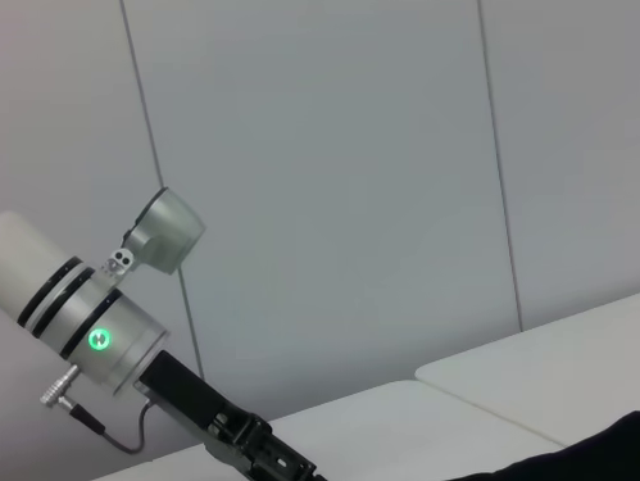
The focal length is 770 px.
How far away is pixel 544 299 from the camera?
0.967 m

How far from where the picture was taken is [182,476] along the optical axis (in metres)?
0.700

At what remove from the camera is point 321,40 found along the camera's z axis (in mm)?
827

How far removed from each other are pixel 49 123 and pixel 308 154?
0.870ft

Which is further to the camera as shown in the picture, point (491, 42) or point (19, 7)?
point (491, 42)

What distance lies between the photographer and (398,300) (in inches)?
35.32

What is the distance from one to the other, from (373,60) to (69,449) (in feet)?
1.697

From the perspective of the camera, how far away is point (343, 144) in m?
0.850

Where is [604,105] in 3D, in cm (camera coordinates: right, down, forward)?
(34.5, -16.4, 95.8)

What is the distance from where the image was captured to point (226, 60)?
0.796 metres

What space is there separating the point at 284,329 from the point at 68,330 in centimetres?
38.1

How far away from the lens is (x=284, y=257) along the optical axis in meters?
0.844

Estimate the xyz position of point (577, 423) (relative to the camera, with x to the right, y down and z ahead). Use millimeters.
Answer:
(217, 155, 665)

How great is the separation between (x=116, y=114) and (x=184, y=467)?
1.137 ft

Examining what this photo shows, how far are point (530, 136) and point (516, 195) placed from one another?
2.81 inches

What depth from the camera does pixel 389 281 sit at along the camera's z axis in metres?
0.890

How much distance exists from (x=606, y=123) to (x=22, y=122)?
0.671 m

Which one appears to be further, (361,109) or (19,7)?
(361,109)

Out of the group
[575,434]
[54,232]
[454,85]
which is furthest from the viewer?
[454,85]

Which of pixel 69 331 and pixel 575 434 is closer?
pixel 69 331

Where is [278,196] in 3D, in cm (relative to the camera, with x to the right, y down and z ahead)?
(-4.4, -4.7, 83.3)

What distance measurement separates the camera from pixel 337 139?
0.847m

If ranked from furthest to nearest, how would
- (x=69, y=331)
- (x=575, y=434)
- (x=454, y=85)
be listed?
(x=454, y=85) → (x=575, y=434) → (x=69, y=331)
